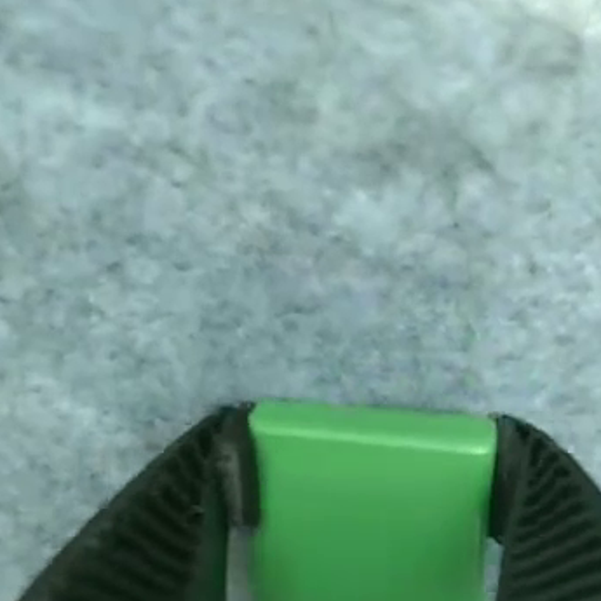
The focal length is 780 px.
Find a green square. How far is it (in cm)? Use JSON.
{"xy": [377, 493], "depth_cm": 10.9}
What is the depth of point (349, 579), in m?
0.115
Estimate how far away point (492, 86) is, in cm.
10.2
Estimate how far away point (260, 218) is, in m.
0.109
